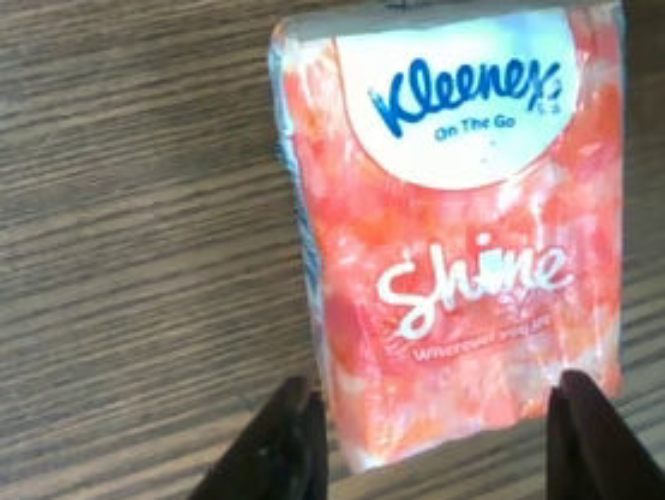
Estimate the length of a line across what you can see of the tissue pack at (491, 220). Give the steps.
Actual span ≈ 5.1 cm
Edges: (306, 247), (622, 202)
Span in the image = √((622 - 306)² + (247 - 202)²) = 319 px
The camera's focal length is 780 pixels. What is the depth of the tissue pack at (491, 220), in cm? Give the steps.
Depth = focal length × actual span / span in the image = 780 × 5.1 / 319 = 12.5 cm
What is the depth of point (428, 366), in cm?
12.2
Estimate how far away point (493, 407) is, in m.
0.127
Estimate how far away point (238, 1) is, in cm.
12.8
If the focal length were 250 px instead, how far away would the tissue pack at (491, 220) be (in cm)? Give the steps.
Depth = focal length × actual span / span in the image = 250 × 5.1 / 319 = 4.0 cm
